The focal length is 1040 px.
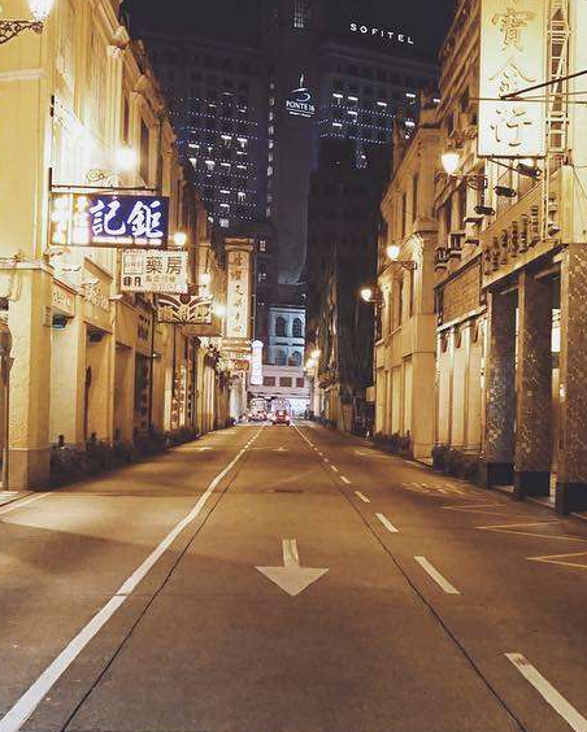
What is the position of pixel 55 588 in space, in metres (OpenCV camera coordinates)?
(-2.70, 2.53, 11.72)

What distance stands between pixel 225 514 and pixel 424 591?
27.3 ft

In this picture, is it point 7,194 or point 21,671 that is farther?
point 7,194

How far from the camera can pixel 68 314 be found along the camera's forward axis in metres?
29.1

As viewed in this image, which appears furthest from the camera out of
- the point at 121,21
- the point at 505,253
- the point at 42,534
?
the point at 121,21

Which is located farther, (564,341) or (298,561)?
(564,341)

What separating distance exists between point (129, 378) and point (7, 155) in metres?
15.0

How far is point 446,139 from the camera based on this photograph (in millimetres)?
41858

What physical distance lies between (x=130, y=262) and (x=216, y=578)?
69.7ft

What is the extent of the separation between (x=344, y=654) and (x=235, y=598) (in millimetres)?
2619

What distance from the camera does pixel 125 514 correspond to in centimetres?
1962

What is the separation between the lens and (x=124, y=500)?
2261 centimetres

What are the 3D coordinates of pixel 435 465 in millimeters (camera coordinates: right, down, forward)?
(5518, 3878, 40199)

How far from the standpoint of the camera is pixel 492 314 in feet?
106

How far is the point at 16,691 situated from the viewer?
7.46 meters

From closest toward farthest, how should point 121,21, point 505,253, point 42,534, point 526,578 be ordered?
point 526,578
point 42,534
point 505,253
point 121,21

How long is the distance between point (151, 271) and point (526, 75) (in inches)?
508

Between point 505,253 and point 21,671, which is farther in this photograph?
point 505,253

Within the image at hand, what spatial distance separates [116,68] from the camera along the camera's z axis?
120 ft

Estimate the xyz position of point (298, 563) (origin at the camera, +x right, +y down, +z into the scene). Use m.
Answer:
(0.06, 2.63, 13.69)

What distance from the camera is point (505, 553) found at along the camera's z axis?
51.8 ft

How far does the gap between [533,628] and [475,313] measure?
26354 mm

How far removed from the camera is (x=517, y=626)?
10.1m
